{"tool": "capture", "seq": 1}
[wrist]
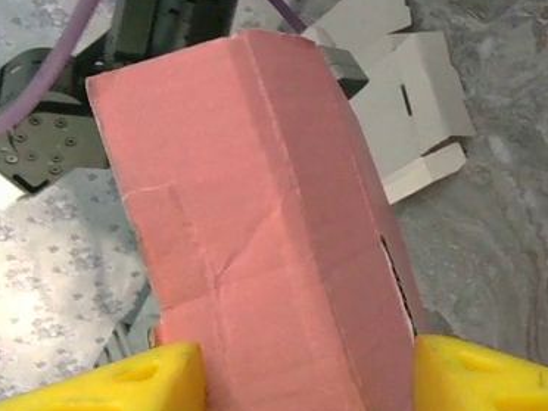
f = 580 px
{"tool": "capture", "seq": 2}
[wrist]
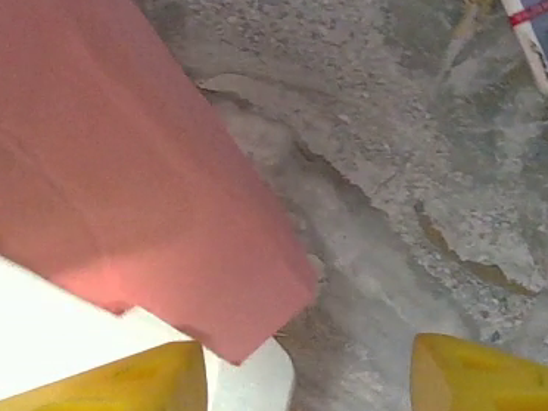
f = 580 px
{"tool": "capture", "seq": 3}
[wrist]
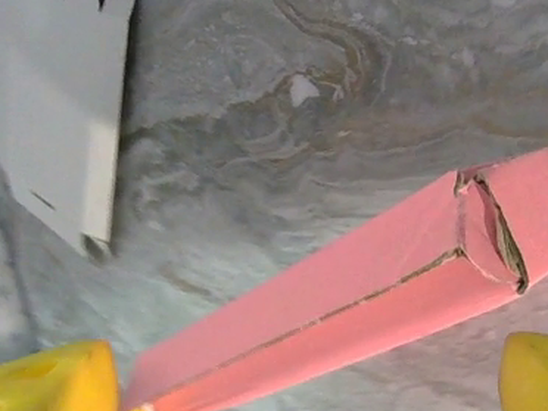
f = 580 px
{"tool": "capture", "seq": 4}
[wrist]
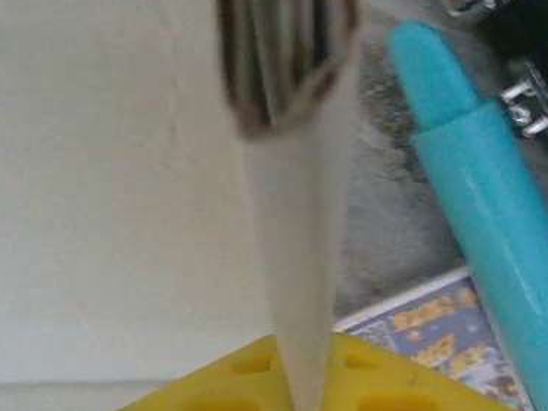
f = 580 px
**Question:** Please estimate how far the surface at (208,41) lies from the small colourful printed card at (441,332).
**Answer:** 13.7 cm.

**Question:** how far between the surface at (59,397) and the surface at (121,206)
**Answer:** 7.7 cm.

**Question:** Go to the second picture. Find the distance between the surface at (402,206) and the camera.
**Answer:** 16.6 cm.

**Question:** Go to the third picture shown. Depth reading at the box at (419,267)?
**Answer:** 12.9 cm.

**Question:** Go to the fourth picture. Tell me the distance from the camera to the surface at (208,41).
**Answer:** 20.4 cm.

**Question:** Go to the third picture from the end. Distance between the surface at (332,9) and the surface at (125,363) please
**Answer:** 11.9 cm.

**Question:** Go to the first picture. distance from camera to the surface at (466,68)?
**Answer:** 52.9 cm.

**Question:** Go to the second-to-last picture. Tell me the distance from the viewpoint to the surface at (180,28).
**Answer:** 39.6 cm.

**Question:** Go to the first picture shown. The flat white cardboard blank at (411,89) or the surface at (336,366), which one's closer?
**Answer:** The surface at (336,366).

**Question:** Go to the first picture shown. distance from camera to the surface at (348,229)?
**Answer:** 9.9 cm.

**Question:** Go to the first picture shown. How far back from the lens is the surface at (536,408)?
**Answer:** 7.3 cm.

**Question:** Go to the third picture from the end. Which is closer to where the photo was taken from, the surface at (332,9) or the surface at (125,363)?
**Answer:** The surface at (125,363).

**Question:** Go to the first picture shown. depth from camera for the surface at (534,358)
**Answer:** 39.4 cm.

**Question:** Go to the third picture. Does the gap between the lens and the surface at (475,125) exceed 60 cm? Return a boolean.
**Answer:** False

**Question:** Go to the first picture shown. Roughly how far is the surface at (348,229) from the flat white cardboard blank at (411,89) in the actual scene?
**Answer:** 46.7 cm.

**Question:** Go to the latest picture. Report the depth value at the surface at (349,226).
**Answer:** 23.3 cm.

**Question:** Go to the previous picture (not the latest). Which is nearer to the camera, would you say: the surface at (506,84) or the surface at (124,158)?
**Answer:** The surface at (506,84).

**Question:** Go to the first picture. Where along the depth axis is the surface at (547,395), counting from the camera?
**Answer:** 7.2 cm.

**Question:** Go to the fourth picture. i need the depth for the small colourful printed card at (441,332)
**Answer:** 21.7 cm.

